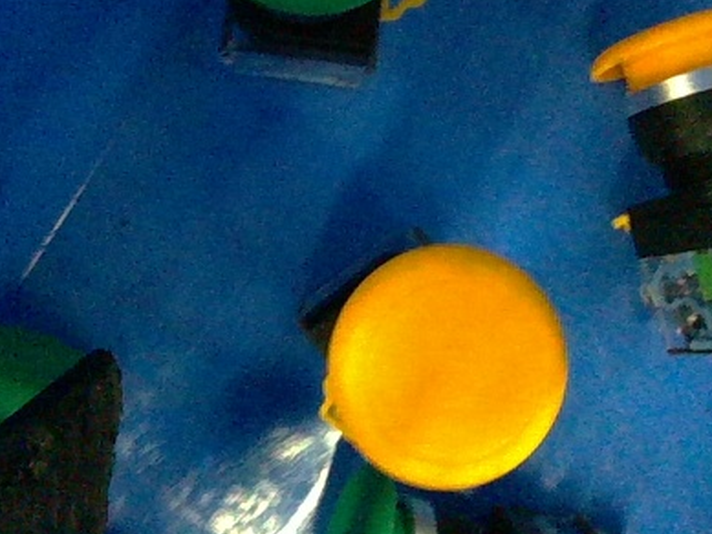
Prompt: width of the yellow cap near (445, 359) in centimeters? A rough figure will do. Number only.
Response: 4

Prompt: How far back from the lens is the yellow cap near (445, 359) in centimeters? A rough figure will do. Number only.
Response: 11

